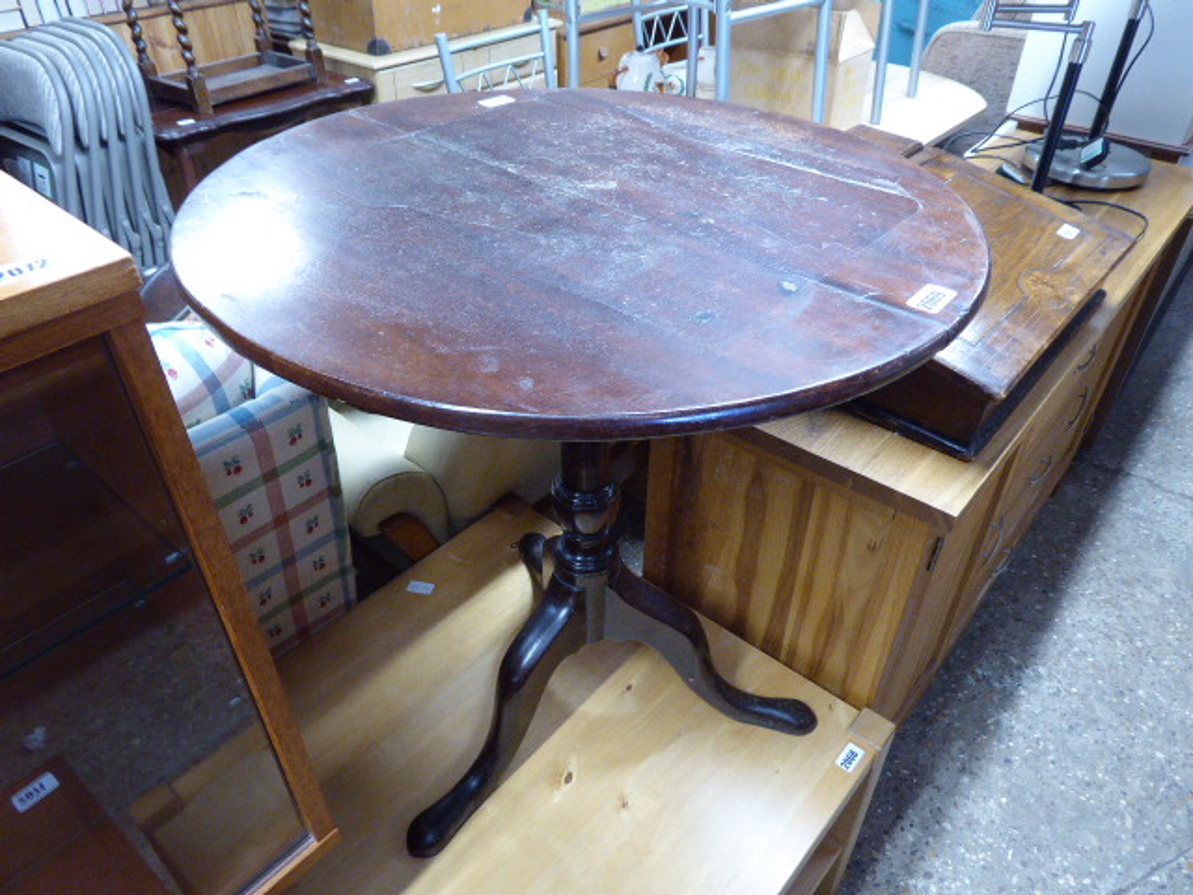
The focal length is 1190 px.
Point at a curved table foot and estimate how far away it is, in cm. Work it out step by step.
Pixel: (507, 713)
Opposite edges: (425, 856), (576, 590)
Span in the image = √((576 - 425)² + (856 - 590)²) = 306 px
True span ≈ 38.3 cm
Distance from the camera = focal length · true span / span in the image = 1190 · 38.3 / 306 = 148.9 cm
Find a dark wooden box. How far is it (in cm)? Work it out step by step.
Pixel: (1007, 317)
Opposite edges: (932, 444), (1059, 206)
Span in the image = √((1059 - 932)² + (444 - 206)²) = 270 px
True span ≈ 33.8 cm
Distance from the camera = focal length · true span / span in the image = 1190 · 33.8 / 270 = 149.0 cm
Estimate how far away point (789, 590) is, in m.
1.645
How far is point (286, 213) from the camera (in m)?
1.310
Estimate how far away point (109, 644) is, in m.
1.108
